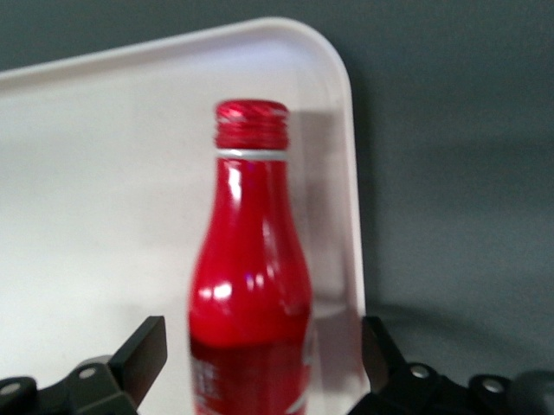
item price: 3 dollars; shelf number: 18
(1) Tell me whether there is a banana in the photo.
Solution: No, there is no banana in the photo.
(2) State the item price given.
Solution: 3 dollars
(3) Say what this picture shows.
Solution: A red bottle with a red cap lies on a white tray, with two black gripper fingers at the bottom edge of the view.
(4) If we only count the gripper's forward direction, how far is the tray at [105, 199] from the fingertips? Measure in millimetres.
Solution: 40
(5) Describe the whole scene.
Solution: A shiny red bottle with a red cap rests on a white tray with rounded corners, and the tray sits on a dark grey-green surface. Two black gripper fingers reach in from the bottom left and bottom right, on either side of the bottle. The image is slightly blurry.
